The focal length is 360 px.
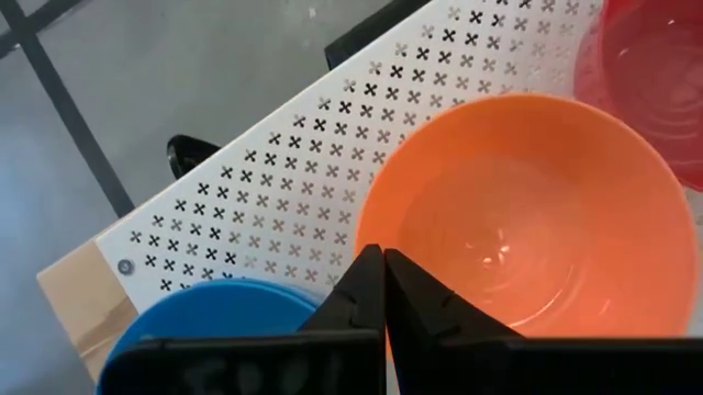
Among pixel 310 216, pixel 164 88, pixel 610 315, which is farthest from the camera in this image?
pixel 164 88

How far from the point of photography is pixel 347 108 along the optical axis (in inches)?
7.30

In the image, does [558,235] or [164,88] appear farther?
[164,88]

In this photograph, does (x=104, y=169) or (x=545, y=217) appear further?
(x=104, y=169)

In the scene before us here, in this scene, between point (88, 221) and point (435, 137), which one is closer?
point (435, 137)

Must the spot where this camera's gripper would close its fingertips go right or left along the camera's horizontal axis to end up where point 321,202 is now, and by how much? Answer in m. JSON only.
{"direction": "left", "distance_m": 0.028}

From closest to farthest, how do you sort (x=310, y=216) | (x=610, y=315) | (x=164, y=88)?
(x=610, y=315), (x=310, y=216), (x=164, y=88)

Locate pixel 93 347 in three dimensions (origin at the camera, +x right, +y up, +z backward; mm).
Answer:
(-257, -145, -347)

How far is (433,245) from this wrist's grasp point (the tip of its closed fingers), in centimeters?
5.4

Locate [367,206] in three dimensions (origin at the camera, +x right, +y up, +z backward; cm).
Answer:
(0.5, -0.2, -13.1)

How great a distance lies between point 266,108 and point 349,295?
1.20 metres

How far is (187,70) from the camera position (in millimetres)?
1220

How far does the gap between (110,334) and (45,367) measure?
1.39m

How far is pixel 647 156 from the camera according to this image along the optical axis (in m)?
0.12

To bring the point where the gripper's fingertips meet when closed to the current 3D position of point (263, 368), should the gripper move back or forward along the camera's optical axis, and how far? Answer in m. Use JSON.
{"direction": "back", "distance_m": 0.074}

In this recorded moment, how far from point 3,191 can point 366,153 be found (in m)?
1.72

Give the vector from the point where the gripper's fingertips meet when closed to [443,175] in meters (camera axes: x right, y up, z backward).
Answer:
(0.027, 0.030, -0.041)

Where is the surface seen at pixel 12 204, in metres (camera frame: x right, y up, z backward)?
(-1.263, -0.015, -1.300)

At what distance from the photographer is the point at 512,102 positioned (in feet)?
0.42

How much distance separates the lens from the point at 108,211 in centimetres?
125.5

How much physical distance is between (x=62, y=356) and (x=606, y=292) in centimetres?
171.7

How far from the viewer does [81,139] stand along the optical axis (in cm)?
126.6

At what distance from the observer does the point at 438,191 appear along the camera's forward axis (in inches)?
6.02

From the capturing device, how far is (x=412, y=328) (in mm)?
72

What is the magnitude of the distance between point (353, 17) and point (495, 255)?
1.18m

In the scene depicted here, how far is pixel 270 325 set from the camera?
0.14 meters

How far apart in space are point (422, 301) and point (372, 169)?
0.391 feet
